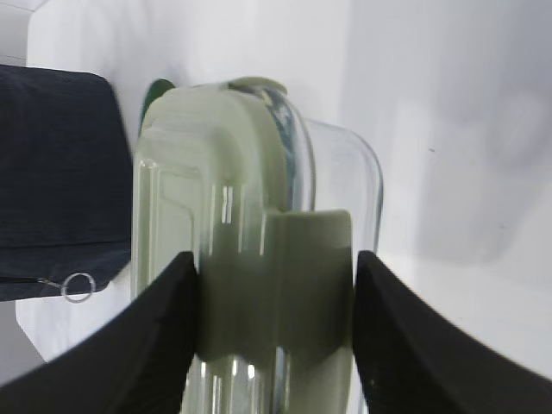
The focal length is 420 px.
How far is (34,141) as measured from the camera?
1.309 ft

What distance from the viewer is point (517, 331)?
0.624 feet

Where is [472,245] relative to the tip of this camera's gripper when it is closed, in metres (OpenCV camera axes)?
(0.094, 0.001, 0.083)

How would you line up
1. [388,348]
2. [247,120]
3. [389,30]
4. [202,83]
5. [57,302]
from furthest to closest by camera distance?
[57,302] → [202,83] → [389,30] → [247,120] → [388,348]

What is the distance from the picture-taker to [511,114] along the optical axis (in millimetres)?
190

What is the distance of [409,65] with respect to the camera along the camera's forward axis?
0.746ft

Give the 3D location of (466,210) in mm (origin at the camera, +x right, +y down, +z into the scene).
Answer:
(91, 10, 206)

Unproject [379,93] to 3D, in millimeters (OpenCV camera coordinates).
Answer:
(58, -56, 242)

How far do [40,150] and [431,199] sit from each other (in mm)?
357

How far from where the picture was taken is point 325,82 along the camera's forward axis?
271 millimetres

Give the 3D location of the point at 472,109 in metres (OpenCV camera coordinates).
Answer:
(0.093, -0.039, 0.203)

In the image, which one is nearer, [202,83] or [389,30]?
[389,30]

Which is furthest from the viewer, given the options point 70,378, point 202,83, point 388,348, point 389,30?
point 202,83

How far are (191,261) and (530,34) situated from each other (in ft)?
0.57

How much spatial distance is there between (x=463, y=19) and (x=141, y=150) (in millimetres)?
162

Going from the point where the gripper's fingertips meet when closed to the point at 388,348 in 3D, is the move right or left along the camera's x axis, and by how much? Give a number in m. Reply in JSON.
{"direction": "right", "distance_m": 0.023}

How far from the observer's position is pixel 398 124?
23.3cm

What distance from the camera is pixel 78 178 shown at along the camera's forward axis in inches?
16.56

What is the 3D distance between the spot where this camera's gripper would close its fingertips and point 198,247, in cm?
2.4

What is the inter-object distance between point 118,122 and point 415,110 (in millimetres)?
369

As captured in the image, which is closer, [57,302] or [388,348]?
[388,348]

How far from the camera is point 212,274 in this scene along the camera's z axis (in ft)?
0.36

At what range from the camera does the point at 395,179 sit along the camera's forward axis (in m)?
0.23

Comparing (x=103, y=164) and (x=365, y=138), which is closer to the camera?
(x=365, y=138)

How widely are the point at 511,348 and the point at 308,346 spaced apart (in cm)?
13.6

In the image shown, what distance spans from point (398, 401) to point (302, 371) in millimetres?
31

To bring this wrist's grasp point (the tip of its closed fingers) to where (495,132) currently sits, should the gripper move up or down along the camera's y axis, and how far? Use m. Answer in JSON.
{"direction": "up", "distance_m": 0.052}
